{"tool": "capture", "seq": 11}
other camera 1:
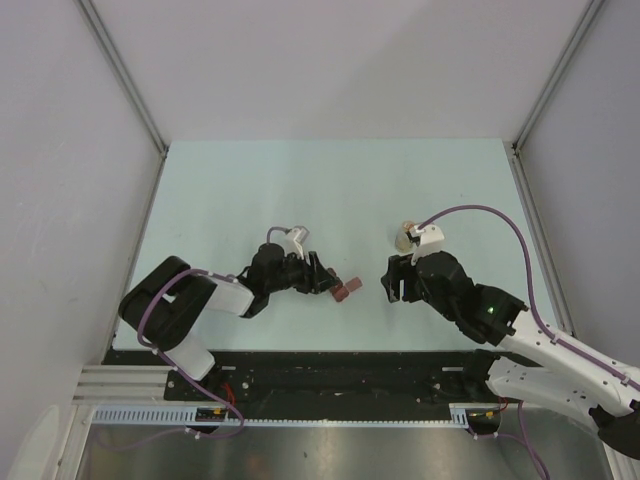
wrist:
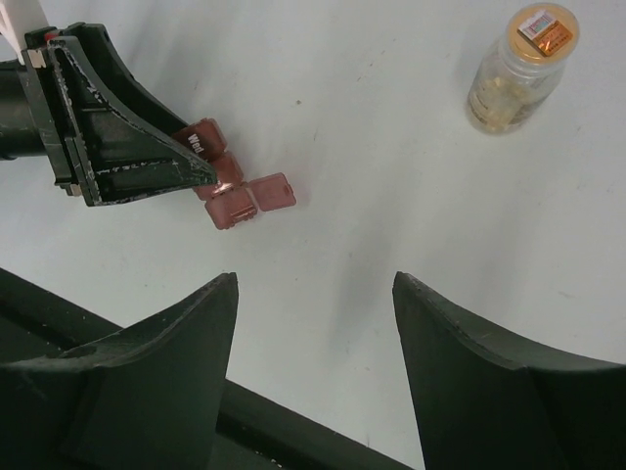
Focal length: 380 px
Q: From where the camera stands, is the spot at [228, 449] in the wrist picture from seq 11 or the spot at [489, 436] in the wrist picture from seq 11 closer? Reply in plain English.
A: Should be the spot at [489, 436] in the wrist picture from seq 11.
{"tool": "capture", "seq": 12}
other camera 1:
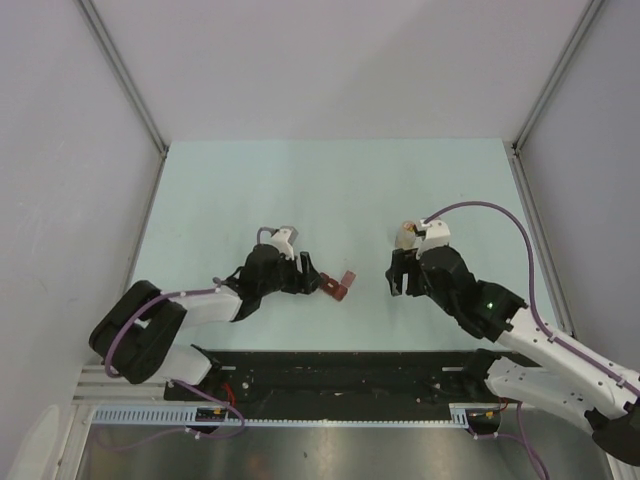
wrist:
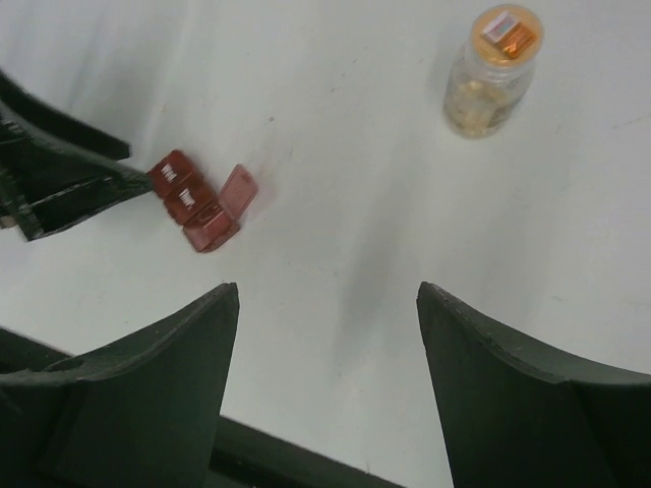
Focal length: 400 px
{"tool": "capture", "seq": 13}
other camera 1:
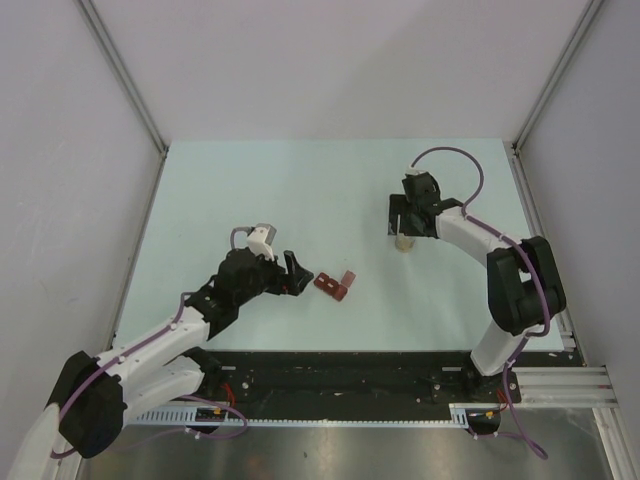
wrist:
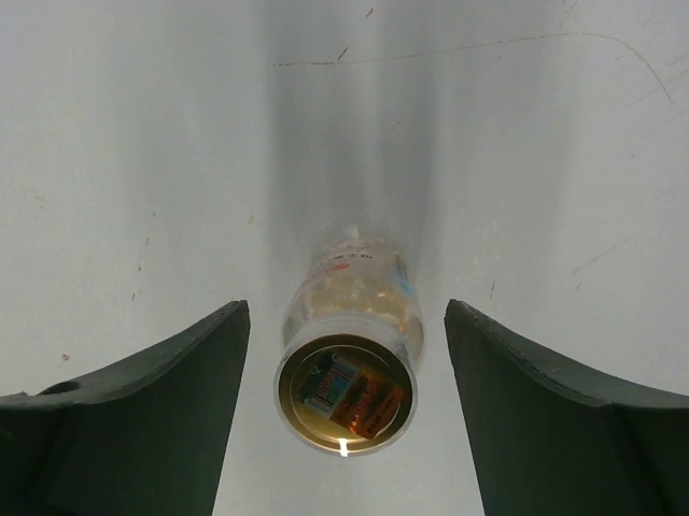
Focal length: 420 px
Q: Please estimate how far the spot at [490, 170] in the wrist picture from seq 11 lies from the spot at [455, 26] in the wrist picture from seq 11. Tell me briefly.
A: 13.0 centimetres
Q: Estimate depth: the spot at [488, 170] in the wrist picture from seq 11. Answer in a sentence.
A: That's 30.4 centimetres.
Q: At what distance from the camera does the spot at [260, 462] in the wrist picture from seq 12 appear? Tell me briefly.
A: Somewhere near 31.4 centimetres.
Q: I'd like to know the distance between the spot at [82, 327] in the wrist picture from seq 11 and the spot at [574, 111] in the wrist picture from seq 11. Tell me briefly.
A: Best guess: 46.9 centimetres.
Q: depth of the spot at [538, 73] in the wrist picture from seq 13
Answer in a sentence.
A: I'd estimate 17.7 centimetres.
